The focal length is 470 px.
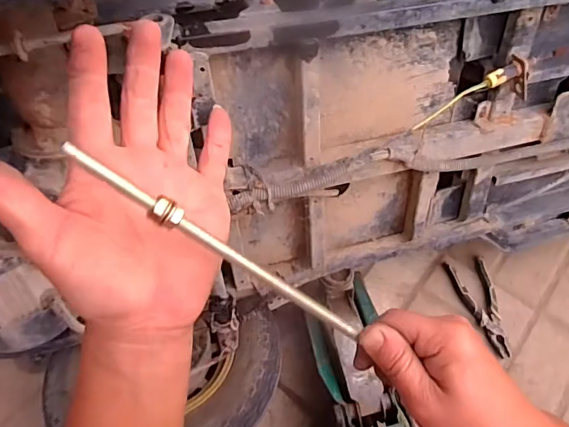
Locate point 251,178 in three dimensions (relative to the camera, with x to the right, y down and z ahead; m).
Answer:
(-0.037, -0.040, 0.534)

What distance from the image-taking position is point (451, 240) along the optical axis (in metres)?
0.718

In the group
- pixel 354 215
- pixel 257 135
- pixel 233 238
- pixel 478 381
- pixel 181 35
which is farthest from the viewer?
pixel 354 215

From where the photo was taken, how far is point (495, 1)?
471 mm

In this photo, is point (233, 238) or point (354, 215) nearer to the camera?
point (233, 238)

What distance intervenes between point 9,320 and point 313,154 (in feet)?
1.189

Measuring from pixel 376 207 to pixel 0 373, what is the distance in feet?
2.137

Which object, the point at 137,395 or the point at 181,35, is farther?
the point at 181,35

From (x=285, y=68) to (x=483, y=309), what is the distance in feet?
1.910

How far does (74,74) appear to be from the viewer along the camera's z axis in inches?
9.75

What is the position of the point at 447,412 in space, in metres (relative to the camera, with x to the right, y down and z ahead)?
(0.092, 0.113, 0.258)

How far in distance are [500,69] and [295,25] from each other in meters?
0.260

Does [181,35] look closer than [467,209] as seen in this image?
Yes

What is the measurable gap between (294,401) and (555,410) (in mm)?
434

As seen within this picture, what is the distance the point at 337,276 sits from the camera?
70.2 cm

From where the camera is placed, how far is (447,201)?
70.3 centimetres

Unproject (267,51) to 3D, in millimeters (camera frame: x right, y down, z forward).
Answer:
(-17, -165, 477)

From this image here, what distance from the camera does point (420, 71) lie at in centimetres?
53.5

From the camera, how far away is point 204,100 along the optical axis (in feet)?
1.402

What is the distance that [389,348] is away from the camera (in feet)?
0.905

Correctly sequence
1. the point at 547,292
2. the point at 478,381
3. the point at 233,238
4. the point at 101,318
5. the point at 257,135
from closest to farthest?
the point at 101,318 < the point at 478,381 < the point at 257,135 < the point at 233,238 < the point at 547,292

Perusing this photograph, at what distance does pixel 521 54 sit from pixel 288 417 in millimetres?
625

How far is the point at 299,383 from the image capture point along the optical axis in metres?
0.774
